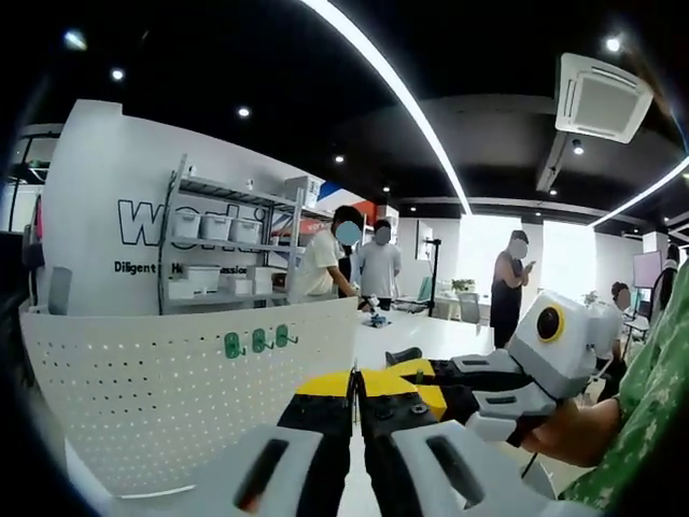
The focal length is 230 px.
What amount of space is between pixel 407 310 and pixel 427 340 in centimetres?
84.1

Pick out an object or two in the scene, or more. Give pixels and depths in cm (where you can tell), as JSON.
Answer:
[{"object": "white pegboard", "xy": [162, 388]}, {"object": "white worktop", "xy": [431, 332], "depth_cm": 149.9}]

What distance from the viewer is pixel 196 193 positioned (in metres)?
2.042

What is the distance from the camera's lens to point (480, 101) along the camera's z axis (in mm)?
1678

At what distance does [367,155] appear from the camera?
11.646ft

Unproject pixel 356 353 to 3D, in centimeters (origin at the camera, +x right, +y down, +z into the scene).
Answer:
(2.4, 44.3, 106.8)

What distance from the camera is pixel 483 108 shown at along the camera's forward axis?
1765 mm

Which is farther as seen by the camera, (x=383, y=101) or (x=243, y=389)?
(x=383, y=101)

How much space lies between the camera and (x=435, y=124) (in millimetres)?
2383

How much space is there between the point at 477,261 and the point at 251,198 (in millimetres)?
5180

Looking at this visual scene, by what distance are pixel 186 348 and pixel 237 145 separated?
3043mm

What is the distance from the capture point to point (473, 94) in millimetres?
1604

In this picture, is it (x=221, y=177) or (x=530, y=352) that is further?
(x=221, y=177)

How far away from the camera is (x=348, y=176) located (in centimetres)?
419.9

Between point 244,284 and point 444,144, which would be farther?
point 444,144

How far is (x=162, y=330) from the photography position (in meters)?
0.210

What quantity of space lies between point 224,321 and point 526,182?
4964mm

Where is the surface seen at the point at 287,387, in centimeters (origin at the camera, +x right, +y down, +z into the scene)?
(-13.1, 25.1, 40.5)
